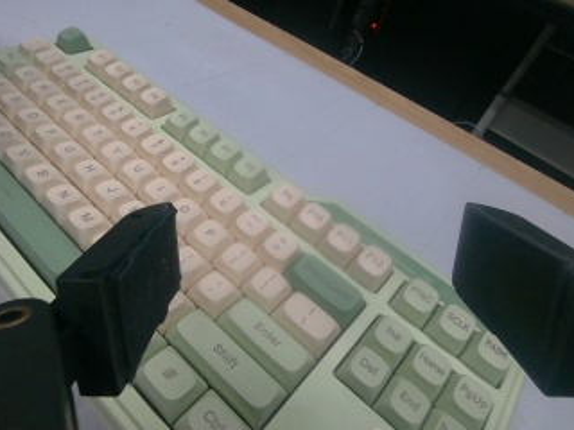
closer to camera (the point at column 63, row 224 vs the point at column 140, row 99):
The point at column 63, row 224.
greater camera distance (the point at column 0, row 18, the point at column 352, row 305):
The point at column 0, row 18.
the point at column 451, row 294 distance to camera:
193 millimeters.
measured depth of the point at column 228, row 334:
157 millimeters.
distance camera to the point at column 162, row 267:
85 millimeters.
